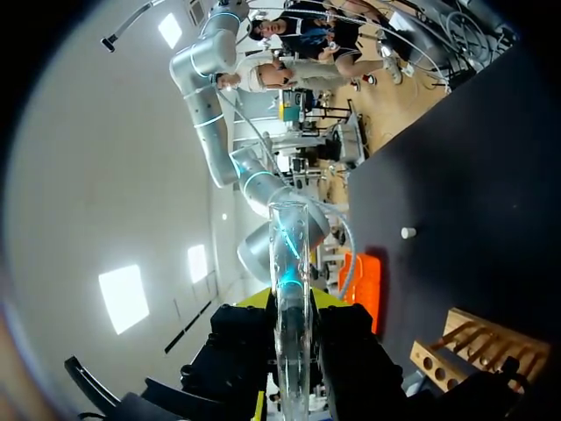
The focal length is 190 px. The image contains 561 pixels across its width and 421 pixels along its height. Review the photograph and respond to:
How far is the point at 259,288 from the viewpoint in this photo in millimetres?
5327

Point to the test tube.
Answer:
[291, 254]

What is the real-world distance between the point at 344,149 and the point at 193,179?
8.564 feet

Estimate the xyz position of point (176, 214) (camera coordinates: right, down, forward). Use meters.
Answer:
(-1.711, -0.077, 2.445)

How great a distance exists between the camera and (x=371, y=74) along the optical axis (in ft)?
4.69

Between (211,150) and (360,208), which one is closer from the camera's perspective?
(211,150)

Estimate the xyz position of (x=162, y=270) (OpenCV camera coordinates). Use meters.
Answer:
(-1.643, 0.659, 1.933)

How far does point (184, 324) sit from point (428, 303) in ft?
9.69

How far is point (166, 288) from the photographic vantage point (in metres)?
1.93

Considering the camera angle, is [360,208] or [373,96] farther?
[373,96]

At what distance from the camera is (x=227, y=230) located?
15.231 ft

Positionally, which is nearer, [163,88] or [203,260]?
[163,88]

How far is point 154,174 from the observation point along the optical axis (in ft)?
6.21

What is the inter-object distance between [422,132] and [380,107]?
169.9 cm

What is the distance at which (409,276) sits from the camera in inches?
13.03

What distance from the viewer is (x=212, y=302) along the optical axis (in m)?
3.30

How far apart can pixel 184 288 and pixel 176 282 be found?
0.775 feet

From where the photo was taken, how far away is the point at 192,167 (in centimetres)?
298.4
